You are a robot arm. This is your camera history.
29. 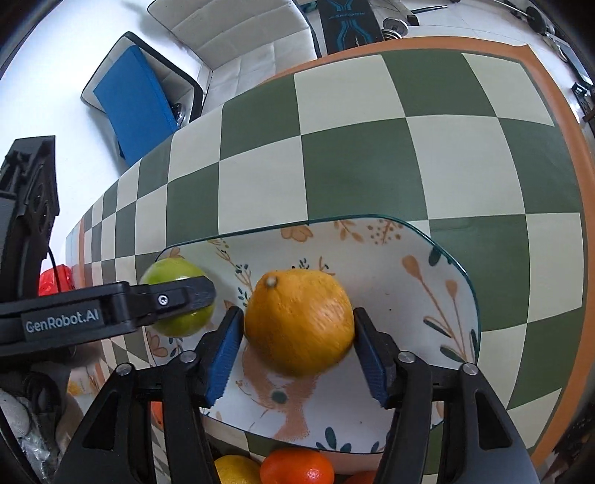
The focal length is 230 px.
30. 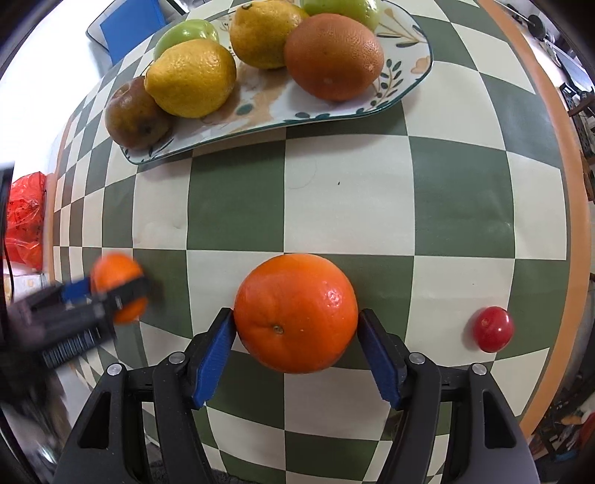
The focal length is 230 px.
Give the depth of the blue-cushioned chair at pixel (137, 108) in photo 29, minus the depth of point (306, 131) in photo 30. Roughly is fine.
411 mm.
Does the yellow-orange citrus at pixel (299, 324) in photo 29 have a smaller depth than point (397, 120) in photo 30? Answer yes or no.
Yes.
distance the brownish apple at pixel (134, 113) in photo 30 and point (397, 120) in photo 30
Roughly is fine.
182 mm.
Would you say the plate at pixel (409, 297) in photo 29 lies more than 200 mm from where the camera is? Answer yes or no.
No.
